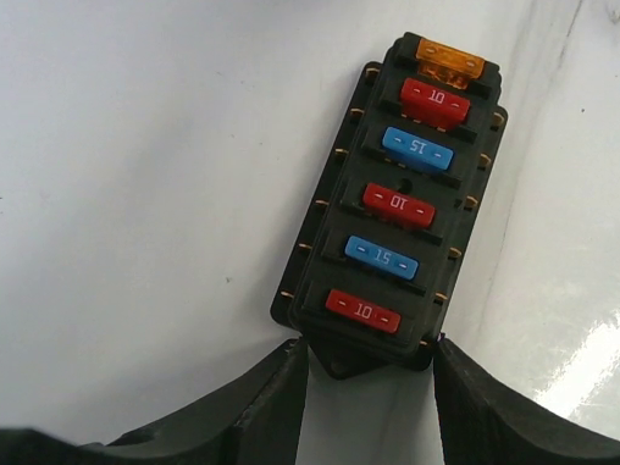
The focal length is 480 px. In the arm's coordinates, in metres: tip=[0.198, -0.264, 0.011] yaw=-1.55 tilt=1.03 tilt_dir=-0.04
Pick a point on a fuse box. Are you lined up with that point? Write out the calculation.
Fuse box: at (365, 288)
Spot straight below the gripper: (349, 345)
Offset right in the picture ≈ 0.003 m
Offset up in the picture ≈ 0.014 m
Picture right, in the arm's axes = (cos(yaw), sin(yaw)) = (cos(-1.55), sin(-1.55)) = (0.021, -1.000)
Picture up, in the arm's axes = (-sin(yaw), cos(yaw)) = (1.000, 0.021)
Move = offset right · picture right + offset up · picture up = 0.003 · (0.021, -1.000) + 0.014 · (1.000, 0.021) = (0.014, -0.003) m
New position = tip + move = (0.198, -0.264) + (0.014, -0.003) = (0.212, -0.267) m
Distance to move = √(0.014² + (-0.003)²) = 0.014 m
Lined up (within 0.02 m)? 0.014 < 0.02, so yes
